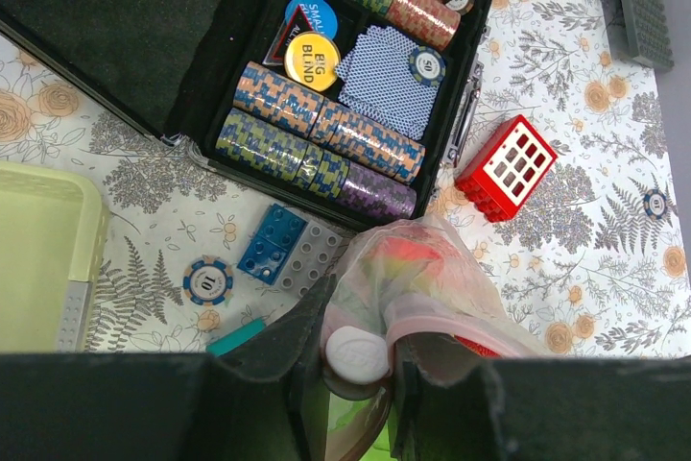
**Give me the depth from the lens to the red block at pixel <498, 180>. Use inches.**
About 16.4 inches.

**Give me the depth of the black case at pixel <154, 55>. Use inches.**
About 11.1 inches.

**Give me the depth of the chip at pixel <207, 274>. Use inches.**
About 13.7 inches.

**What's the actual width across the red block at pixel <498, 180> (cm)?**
About 6.9 centimetres.

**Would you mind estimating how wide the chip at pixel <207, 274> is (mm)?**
About 39 millimetres.

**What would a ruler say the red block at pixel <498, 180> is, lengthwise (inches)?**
About 4.0 inches.

